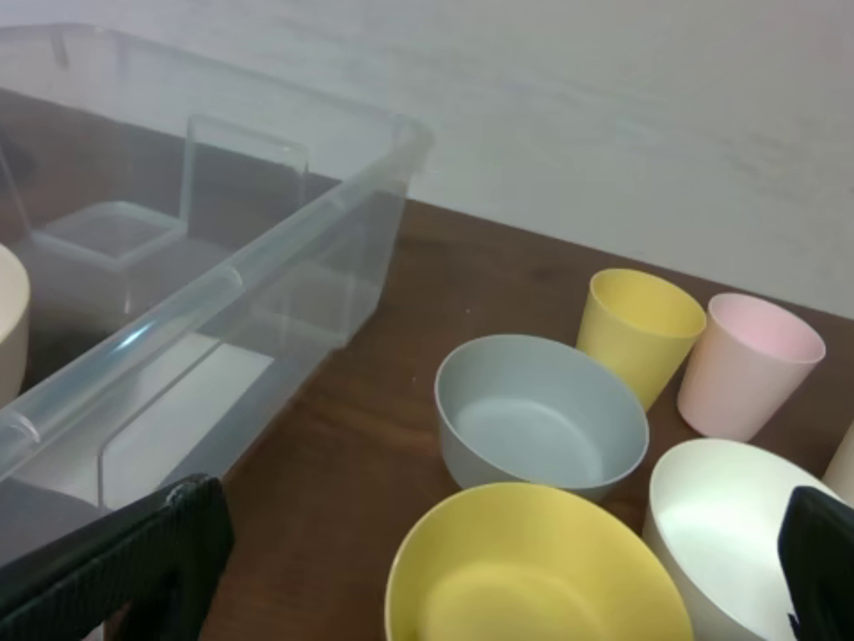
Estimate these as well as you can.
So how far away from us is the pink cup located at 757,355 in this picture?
approximately 34.2 cm

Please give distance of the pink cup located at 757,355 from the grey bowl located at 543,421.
approximately 13.4 cm

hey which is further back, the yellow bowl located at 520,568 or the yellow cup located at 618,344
the yellow cup

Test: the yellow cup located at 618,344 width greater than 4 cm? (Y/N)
Y

